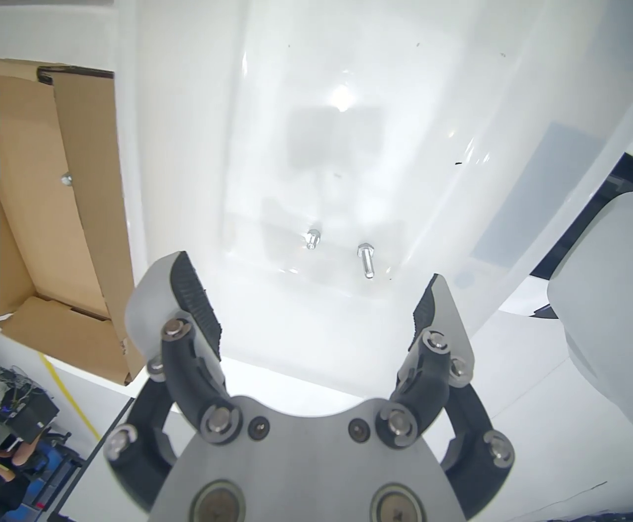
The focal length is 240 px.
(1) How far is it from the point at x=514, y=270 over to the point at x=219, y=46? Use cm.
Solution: ~29.7 centimeters
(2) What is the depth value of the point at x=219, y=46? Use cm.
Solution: The depth is 15.1 centimeters.
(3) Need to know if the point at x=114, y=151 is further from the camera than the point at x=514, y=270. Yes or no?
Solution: No.
